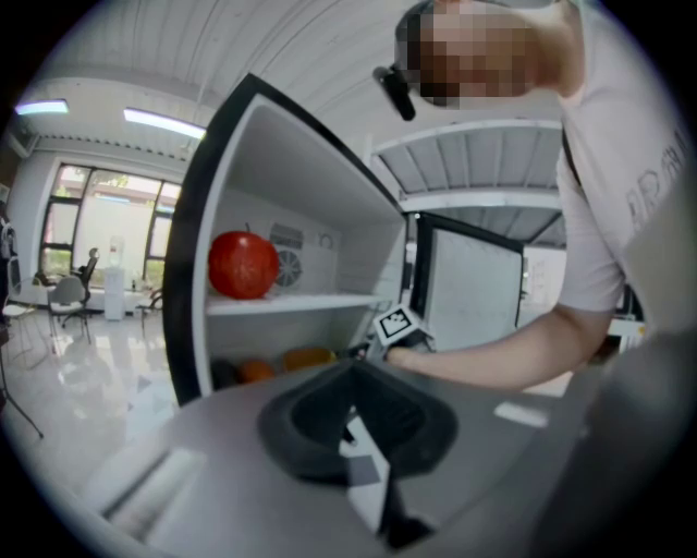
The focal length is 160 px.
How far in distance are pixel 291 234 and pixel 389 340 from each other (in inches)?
12.18

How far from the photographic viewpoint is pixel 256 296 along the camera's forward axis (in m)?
0.160

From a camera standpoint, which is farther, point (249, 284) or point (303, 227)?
point (303, 227)

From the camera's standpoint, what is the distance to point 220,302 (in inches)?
4.79

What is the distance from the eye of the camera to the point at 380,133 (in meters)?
1.438

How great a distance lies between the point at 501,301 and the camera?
14.89 inches

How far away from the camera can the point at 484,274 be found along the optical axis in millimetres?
373

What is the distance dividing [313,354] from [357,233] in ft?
1.149

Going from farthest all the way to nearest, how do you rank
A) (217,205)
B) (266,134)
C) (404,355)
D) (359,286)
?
(359,286), (404,355), (266,134), (217,205)

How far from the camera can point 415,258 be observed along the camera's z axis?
367 mm

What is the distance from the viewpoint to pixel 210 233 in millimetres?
96

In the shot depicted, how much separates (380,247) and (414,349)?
0.255 meters

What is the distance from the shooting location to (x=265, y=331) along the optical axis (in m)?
0.329

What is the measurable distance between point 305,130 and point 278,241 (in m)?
0.244

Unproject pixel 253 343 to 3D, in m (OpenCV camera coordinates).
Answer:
(-0.203, 0.139, 0.305)

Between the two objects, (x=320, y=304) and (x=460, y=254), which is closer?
(x=320, y=304)

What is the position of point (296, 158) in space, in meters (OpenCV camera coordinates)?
(-0.070, -0.161, 0.186)
